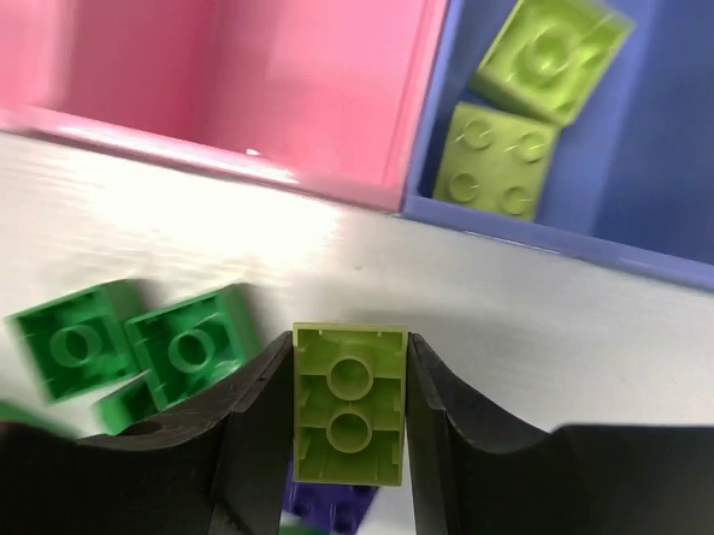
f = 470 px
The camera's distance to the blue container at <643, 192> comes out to 16 centimetres.
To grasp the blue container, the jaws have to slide right.
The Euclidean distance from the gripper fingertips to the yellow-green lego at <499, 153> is 7 centimetres.
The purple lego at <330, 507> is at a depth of 16 centimetres.
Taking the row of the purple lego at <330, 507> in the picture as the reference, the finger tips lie above it.
